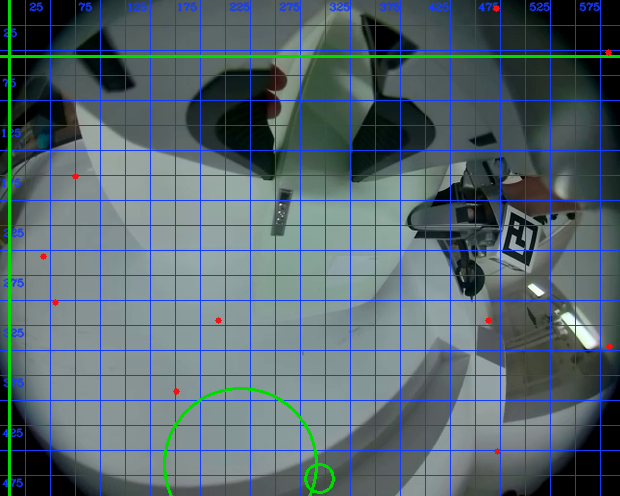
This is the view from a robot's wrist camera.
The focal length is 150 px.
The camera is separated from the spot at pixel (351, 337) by 37.8 centimeters.
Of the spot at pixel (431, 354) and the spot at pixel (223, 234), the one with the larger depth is the spot at pixel (431, 354).
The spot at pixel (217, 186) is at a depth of 19.8 centimeters.
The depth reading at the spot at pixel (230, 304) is 28.8 centimeters.
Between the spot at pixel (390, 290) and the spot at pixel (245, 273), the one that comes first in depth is the spot at pixel (245, 273).
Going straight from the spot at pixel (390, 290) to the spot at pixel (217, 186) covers 66.2 centimeters.
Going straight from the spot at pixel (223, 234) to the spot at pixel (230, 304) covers 15.5 centimeters.
